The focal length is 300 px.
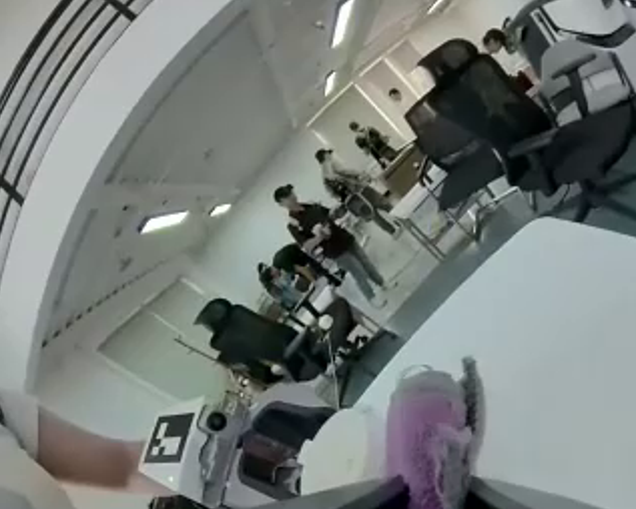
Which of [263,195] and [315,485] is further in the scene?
[263,195]

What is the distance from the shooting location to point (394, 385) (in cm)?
47.9

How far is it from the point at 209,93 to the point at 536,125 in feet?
12.546

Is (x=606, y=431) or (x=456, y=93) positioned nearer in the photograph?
(x=606, y=431)

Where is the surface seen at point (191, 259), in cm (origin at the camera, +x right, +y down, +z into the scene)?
(-235.4, 3.4, 601.2)

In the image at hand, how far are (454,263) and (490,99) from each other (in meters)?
1.189

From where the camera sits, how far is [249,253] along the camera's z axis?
588.8 centimetres

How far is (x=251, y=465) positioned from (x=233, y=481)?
0.073ft

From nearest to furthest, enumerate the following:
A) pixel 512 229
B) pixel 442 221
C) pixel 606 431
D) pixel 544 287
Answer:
1. pixel 606 431
2. pixel 544 287
3. pixel 512 229
4. pixel 442 221

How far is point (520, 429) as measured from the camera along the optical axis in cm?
23.0

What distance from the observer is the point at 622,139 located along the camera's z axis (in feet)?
2.712

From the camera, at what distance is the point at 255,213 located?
5945 millimetres

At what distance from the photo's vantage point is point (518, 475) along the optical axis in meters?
0.195

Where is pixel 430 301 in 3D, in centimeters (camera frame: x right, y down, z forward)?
(77.5, 31.6, 203.4)

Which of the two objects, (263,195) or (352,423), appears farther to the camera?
(263,195)

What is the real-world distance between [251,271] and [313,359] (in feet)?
13.670

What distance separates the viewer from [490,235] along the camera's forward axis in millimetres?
1950

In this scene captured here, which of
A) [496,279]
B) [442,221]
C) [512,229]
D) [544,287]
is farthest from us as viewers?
[442,221]

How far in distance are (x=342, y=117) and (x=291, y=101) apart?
96.8 centimetres

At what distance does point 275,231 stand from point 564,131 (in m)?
5.029

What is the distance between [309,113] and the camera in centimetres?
606.0

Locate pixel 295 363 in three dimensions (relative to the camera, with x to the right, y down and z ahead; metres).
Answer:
(-0.166, 0.678, 1.917)

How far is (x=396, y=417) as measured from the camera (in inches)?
3.48
